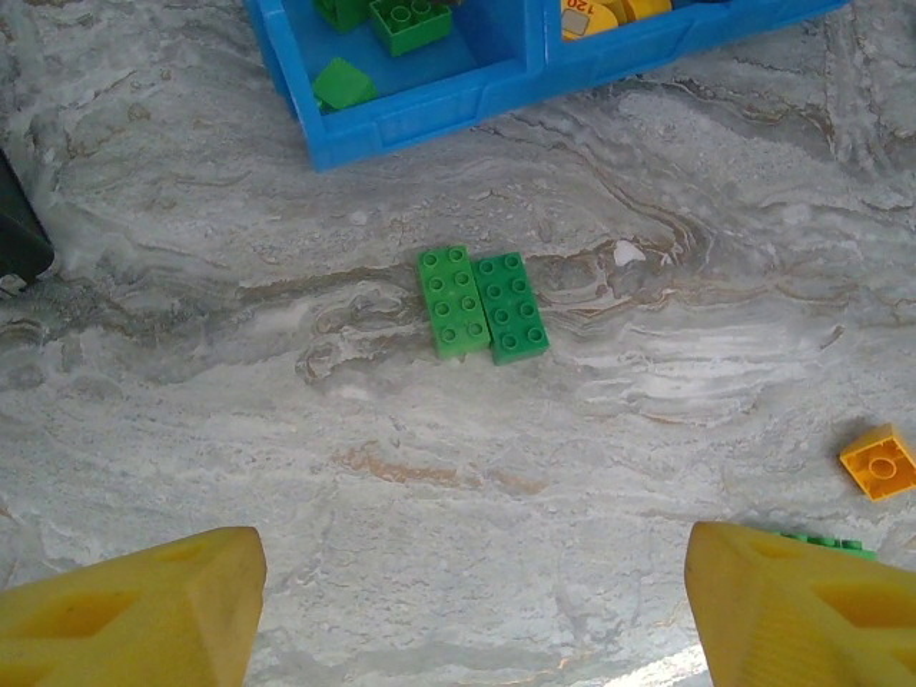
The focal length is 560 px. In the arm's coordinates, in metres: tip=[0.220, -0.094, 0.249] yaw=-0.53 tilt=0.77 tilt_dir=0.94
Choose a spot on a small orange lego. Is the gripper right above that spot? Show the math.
Small orange lego: at (876, 461)
Spot straight below the gripper: (435, 536)
Gap right in the picture ≈ 0.267 m
Gap up in the picture ≈ 0.042 m
Picture right, in the arm's axes = (cos(yaw), sin(yaw)) = (cos(-0.53), sin(-0.53)) = (0.863, -0.506)
Picture up, in the arm's axes = (-sin(yaw), cos(yaw)) = (0.506, 0.863)
Move = gap right × picture right + gap up × picture up = 0.267 × (0.863, -0.506) + 0.042 × (0.506, 0.863) = (0.252, -0.099) m
New position = tip + move = (0.220, -0.094) + (0.252, -0.099) = (0.472, -0.193) m
Length of the move = √(0.252² + (-0.099)²) = 0.271 m
Lined up (within 0.02 m)? 0.271 ≥ 0.02, so no
